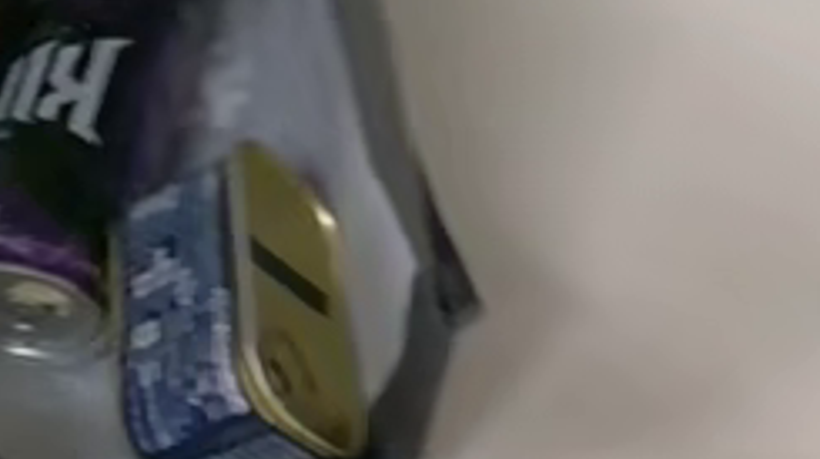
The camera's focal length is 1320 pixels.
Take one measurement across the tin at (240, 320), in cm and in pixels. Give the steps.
Actual span ≈ 6.6 cm
Edges: (127, 338), (342, 305)
Span in the image = √((342 - 127)² + (338 - 305)²) = 218 px
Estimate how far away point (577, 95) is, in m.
0.466
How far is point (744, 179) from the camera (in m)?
0.442
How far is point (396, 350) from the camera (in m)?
0.369
